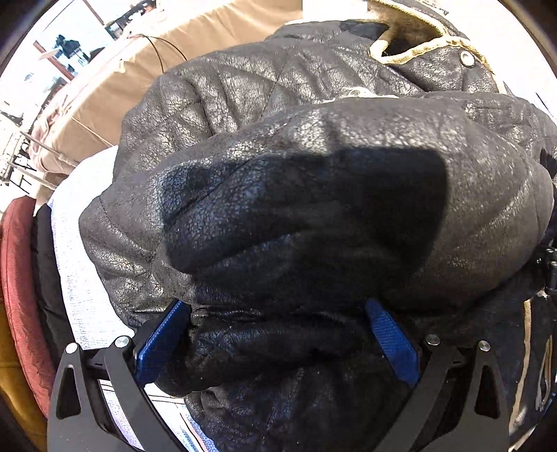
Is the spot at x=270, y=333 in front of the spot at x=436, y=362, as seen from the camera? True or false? False
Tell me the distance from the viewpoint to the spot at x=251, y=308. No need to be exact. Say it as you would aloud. Eighty-eight millimetres
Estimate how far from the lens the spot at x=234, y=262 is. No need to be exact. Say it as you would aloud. Seventy-four millimetres
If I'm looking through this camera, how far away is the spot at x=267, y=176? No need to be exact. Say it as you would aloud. Sixty millimetres
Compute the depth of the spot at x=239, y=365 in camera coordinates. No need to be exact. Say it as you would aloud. Eighty millimetres
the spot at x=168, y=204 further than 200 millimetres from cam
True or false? False
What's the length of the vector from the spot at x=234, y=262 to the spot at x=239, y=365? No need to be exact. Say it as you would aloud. Forty-eight millimetres
